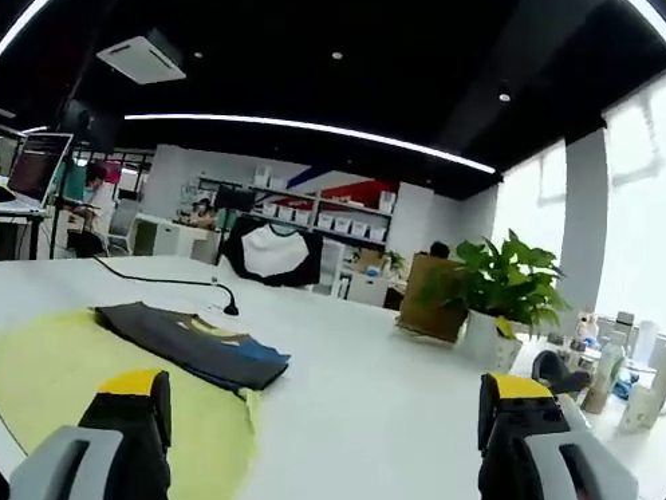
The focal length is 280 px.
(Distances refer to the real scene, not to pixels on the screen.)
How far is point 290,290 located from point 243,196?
3.230 metres

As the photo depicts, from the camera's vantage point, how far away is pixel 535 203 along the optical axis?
2.771 metres

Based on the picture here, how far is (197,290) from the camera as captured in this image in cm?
73.5

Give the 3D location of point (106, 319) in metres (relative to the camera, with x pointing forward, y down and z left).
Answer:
(0.331, 0.112, 0.358)

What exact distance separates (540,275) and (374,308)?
70.0 cm

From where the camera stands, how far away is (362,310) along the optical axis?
105.5 cm

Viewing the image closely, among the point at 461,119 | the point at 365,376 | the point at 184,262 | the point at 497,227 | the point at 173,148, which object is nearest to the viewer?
the point at 365,376

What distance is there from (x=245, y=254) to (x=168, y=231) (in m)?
2.630

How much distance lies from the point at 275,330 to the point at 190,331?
20.6 centimetres

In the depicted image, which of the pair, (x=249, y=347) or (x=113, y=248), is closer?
(x=249, y=347)

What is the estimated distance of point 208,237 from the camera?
3984 millimetres

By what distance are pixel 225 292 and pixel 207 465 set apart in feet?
2.208

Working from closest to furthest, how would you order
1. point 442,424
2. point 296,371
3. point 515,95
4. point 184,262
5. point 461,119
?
1. point 442,424
2. point 296,371
3. point 184,262
4. point 515,95
5. point 461,119

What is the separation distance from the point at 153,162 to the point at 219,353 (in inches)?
278.70

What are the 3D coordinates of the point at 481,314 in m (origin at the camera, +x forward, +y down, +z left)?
(0.657, 0.169, -0.392)

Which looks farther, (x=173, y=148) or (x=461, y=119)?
(x=173, y=148)

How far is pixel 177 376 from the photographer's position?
11.57 inches

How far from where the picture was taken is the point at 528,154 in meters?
2.929

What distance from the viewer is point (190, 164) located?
563.4 cm

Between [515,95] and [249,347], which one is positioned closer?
[249,347]

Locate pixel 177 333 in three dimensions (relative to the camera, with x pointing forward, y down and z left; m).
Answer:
(0.404, 0.139, 0.257)

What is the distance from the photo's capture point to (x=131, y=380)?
3.10 inches

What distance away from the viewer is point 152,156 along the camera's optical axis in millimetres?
5642
